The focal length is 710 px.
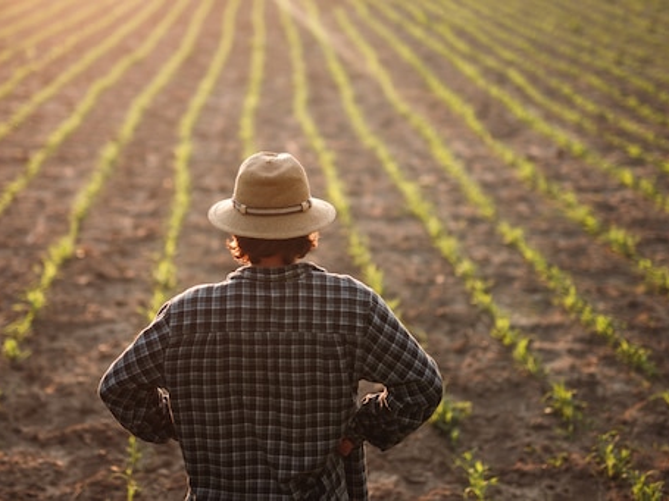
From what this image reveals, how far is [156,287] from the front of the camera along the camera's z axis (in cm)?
613

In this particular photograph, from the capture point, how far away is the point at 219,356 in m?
2.26

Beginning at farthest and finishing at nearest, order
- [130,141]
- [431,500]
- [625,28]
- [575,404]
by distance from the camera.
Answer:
[625,28], [130,141], [575,404], [431,500]

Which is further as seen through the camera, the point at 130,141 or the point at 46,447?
the point at 130,141

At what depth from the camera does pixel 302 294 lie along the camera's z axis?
2.24 m

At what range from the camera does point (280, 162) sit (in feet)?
7.52

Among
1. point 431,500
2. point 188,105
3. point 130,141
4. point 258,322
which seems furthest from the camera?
point 188,105

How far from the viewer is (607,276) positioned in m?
6.47

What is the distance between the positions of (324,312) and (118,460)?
2.51m

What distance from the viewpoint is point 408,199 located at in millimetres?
8369

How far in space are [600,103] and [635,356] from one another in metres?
7.73

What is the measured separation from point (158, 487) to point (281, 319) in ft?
7.30

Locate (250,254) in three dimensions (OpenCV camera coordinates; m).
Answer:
(-0.27, 0.01, 2.30)

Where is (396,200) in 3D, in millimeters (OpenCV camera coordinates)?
(721, -588, 8360)

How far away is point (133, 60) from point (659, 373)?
12.4 metres

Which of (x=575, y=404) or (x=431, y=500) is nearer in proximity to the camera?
(x=431, y=500)

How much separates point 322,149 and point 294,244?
768 centimetres

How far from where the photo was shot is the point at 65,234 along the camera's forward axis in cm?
702

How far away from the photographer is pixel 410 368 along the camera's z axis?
7.67 ft

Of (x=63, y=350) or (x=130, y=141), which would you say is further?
(x=130, y=141)

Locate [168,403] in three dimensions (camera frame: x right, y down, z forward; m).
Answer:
(-0.62, 0.57, 2.61)

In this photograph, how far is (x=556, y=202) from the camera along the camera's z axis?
26.9 ft

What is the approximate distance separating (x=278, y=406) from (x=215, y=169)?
23.2ft
